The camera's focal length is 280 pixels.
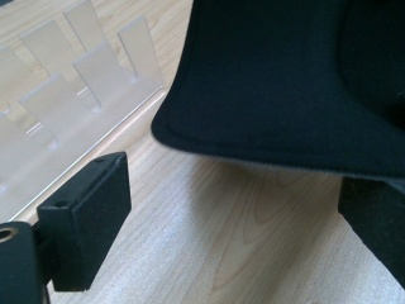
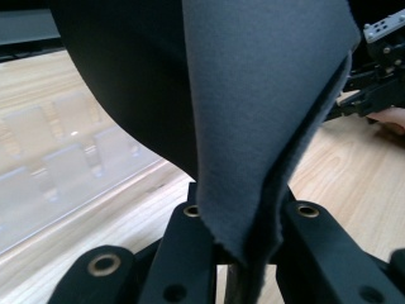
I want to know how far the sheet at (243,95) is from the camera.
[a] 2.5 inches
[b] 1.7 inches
a

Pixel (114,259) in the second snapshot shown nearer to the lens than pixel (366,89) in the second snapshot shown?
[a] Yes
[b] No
a

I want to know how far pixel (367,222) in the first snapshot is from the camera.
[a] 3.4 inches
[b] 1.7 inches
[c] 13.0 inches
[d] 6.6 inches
a

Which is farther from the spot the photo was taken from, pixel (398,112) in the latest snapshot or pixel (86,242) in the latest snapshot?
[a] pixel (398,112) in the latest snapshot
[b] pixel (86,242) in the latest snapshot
a

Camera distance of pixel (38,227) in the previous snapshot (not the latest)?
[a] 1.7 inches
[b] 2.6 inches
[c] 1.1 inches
b

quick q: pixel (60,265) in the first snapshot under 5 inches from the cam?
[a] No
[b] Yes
b

